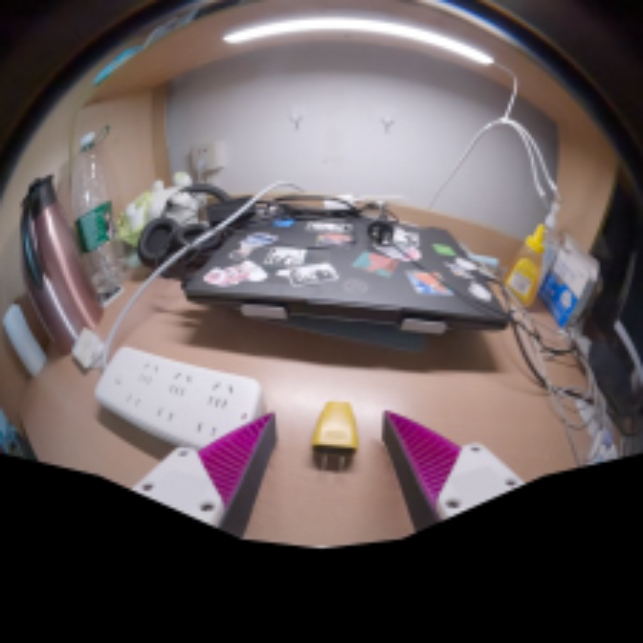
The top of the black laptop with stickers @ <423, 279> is six centimetres above the work surface.
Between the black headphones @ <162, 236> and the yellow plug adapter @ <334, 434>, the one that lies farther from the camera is the black headphones.
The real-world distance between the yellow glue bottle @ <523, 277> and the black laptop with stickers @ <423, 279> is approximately twenty-three centimetres.
